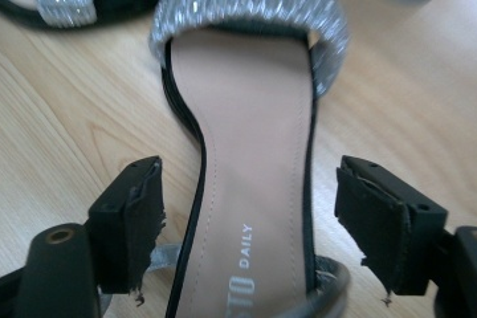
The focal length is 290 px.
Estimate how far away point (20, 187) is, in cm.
15.9
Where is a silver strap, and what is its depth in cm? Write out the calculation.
Location: (66, 13)
Opposite edges: (40, 13), (96, 13)
Span in pixels = 96 - 40 = 56 px
Physical span: about 3.0 cm
Depth = focal length * physical span / span in pixels = 290 * 3.0 / 56 = 15.5 cm
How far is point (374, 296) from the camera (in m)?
0.142
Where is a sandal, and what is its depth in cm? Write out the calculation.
Location: (40, 13)
Opposite edges: (4, 13), (138, 13)
Span in pixels = 138 - 4 = 134 px
Physical span: about 8.2 cm
Depth = focal length * physical span / span in pixels = 290 * 8.2 / 134 = 17.7 cm
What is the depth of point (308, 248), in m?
0.116
